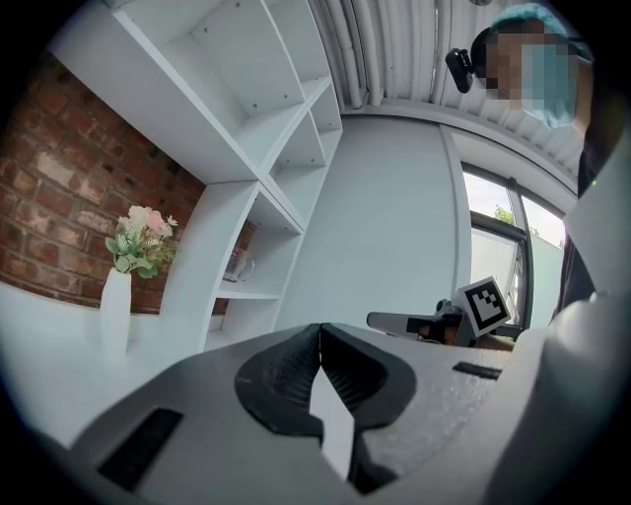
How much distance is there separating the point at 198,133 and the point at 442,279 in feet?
3.465

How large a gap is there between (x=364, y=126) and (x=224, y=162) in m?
1.494

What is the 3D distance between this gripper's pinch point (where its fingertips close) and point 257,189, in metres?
0.306

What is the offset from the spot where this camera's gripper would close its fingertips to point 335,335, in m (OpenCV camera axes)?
(0.004, 0.001, -0.022)

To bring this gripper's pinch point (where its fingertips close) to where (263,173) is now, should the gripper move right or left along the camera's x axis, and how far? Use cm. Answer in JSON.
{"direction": "left", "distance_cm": 12.8}

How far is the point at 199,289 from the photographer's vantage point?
0.261 meters

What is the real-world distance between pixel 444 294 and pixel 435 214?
0.470 m

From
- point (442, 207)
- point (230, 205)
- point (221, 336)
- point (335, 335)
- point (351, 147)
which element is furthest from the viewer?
point (351, 147)

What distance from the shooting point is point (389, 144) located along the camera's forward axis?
0.998 meters

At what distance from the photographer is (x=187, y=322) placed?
0.246 meters

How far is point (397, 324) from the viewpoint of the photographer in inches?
6.83

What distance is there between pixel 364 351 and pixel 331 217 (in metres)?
0.903

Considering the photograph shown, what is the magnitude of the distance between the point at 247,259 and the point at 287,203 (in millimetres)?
204

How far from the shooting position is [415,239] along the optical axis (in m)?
0.747

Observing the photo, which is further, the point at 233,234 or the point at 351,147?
the point at 351,147

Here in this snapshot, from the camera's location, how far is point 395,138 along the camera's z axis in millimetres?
1003

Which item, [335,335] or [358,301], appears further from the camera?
[358,301]

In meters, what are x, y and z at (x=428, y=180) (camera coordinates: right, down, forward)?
(0.758, -0.480, 0.821)

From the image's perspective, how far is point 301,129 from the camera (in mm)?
458

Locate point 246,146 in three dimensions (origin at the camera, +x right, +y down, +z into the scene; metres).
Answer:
(-0.193, -0.289, 0.338)

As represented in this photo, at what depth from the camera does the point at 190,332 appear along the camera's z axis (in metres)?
0.236

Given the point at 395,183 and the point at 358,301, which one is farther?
the point at 395,183

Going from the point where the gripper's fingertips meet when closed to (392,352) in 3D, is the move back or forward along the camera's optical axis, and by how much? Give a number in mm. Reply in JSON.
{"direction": "back", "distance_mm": 49}

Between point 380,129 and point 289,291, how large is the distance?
1.566m

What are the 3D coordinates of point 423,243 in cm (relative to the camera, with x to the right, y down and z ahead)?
(59.3, -4.5, 72.8)

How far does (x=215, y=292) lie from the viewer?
256mm

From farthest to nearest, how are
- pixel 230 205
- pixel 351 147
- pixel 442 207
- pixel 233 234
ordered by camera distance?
pixel 351 147 → pixel 442 207 → pixel 230 205 → pixel 233 234
